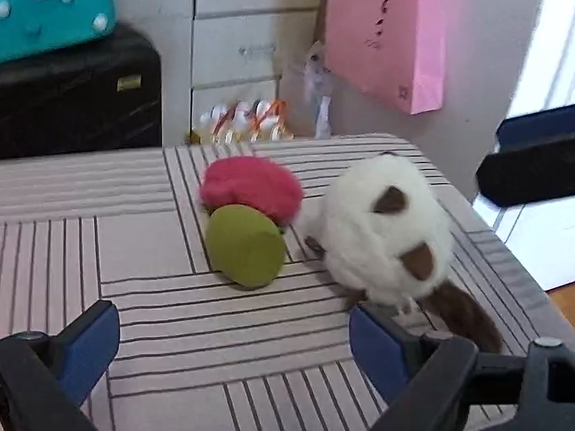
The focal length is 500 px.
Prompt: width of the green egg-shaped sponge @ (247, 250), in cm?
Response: About 4.8 centimetres across.

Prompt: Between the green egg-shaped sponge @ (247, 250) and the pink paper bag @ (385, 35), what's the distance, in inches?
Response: I get 29.9 inches.

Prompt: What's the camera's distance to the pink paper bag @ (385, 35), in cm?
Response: Close to 89.1 centimetres.

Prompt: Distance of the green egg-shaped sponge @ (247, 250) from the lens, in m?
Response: I'd estimate 0.271 metres.

